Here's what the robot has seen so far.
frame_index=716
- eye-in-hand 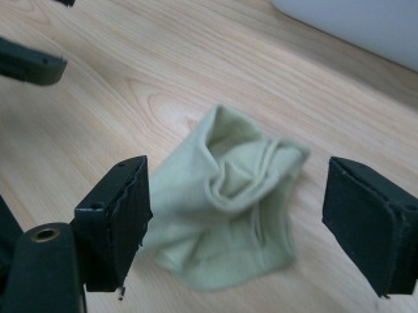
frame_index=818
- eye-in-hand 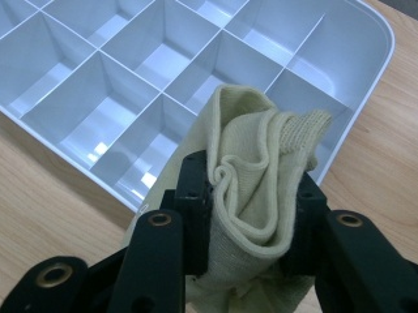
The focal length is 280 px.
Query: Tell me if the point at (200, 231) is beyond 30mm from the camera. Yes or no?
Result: Yes.
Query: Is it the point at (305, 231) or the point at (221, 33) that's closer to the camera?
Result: The point at (305, 231).
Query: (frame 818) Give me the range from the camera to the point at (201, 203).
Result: 75mm.
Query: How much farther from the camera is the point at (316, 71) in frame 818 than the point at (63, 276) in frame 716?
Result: 238mm.
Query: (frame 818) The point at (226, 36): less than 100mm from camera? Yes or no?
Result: No.
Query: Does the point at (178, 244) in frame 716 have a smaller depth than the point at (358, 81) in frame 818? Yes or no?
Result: Yes.
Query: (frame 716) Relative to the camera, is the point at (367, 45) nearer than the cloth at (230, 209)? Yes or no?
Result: No.
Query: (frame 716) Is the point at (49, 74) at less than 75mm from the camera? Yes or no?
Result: No.
